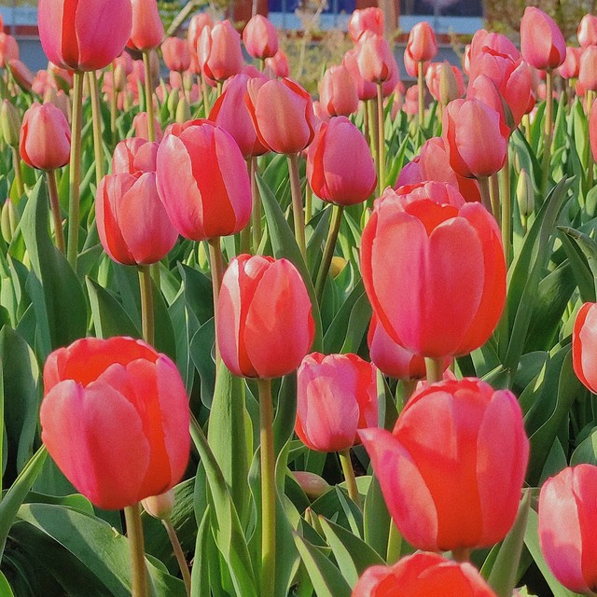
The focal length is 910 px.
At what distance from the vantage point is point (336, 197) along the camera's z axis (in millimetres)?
1225

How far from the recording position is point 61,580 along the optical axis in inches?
36.0

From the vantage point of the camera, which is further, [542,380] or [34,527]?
[542,380]

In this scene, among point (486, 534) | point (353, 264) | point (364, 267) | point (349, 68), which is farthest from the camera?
point (349, 68)

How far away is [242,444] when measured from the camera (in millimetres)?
824

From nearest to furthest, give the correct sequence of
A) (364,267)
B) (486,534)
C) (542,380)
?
1. (486,534)
2. (364,267)
3. (542,380)

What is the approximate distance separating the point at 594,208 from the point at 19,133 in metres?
1.24

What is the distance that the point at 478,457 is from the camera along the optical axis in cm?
44

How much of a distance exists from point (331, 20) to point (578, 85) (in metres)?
18.6

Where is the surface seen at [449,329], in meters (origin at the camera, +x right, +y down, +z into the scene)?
(0.10, 0.02, 0.58)

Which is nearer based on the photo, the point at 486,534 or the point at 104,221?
the point at 486,534

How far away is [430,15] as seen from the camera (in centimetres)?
2144

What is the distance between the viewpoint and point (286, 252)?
3.69 feet

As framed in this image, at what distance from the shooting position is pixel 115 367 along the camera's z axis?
0.51m

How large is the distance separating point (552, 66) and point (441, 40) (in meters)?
19.1

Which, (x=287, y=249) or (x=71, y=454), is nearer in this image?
(x=71, y=454)

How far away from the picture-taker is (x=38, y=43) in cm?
2038

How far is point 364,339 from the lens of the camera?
1.39 meters

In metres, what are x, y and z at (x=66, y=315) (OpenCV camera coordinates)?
(-0.32, 0.02, 1.24)

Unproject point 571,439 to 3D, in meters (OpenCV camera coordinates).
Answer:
(0.39, 0.20, 1.31)

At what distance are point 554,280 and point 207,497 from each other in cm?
75

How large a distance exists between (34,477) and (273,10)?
69.5ft

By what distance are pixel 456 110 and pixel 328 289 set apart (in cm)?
39
